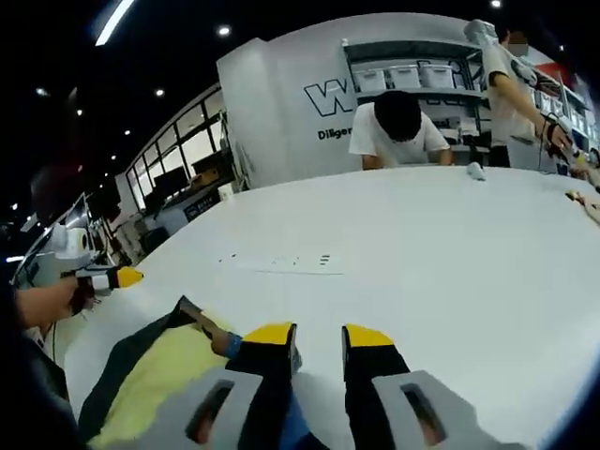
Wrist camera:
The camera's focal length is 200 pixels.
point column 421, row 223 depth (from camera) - 37.3 centimetres
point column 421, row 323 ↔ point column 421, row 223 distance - 25.0 centimetres
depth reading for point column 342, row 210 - 56.9 centimetres
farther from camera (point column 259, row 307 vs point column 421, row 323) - point column 259, row 307
